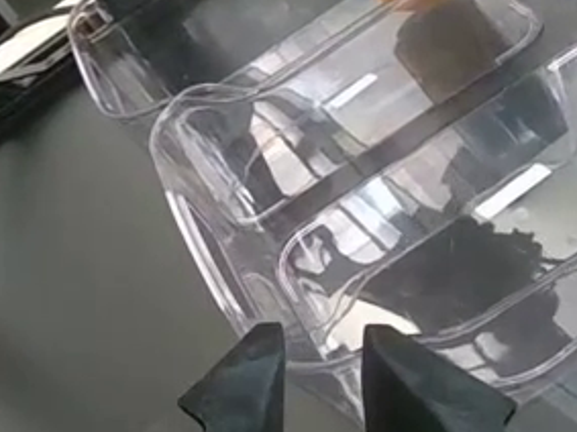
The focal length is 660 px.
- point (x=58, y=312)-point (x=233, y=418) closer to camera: Point (x=233, y=418)
